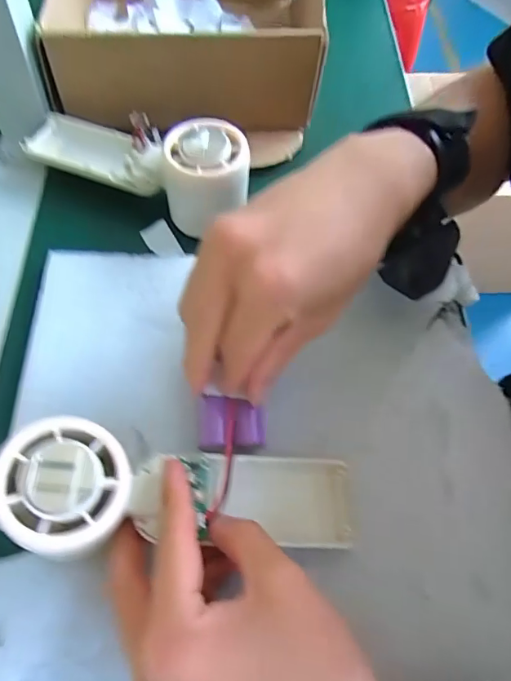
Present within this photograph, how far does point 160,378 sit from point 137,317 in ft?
0.14

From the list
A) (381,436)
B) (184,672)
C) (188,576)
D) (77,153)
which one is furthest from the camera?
(77,153)

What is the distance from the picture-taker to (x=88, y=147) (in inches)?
13.55

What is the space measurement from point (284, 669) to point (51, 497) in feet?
0.35

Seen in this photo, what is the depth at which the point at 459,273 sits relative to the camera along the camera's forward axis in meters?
0.33

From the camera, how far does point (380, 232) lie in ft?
0.71

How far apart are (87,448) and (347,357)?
156 mm

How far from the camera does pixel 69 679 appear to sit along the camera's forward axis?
189 mm

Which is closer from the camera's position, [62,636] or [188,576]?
[188,576]

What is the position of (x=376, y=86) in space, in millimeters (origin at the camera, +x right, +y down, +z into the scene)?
(139, -296, 598)

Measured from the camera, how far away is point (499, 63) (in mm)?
321

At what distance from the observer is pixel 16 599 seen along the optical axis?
0.666 feet

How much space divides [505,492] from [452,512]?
3.2cm

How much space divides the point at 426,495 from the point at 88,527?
0.573ft

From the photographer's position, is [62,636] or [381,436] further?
[381,436]

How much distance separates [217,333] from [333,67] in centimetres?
49.3

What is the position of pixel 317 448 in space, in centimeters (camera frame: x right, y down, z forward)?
(3.3, 6.2, 25.9)

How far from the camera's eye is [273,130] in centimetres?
39.7

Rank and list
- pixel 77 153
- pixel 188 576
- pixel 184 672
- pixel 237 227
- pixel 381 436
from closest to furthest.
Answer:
1. pixel 184 672
2. pixel 188 576
3. pixel 237 227
4. pixel 381 436
5. pixel 77 153

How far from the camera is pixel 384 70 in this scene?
0.60 meters

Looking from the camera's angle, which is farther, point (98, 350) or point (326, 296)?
point (98, 350)

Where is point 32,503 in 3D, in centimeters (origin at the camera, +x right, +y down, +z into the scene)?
(-9.1, 6.7, 17.4)

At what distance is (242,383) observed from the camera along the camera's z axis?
23.5cm
